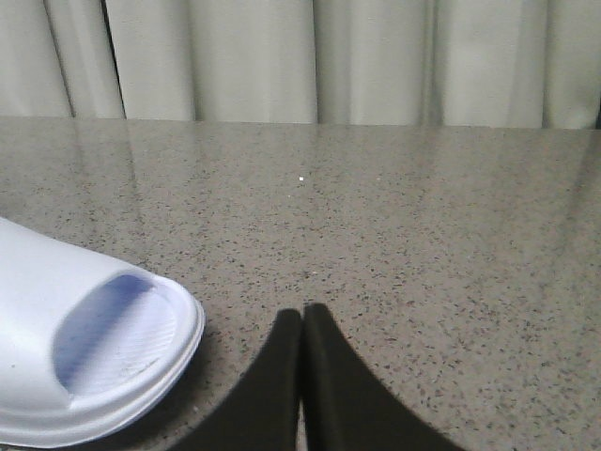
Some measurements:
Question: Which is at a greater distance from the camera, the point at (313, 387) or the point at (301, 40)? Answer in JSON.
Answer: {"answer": "point at (301, 40)"}

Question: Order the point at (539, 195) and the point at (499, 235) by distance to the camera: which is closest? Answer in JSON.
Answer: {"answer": "point at (499, 235)"}

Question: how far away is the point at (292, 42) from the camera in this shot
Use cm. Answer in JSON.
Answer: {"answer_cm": 57.8}

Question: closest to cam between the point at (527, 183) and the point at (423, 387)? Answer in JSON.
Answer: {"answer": "point at (423, 387)"}

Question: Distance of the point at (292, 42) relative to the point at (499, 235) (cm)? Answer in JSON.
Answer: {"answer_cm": 36.9}

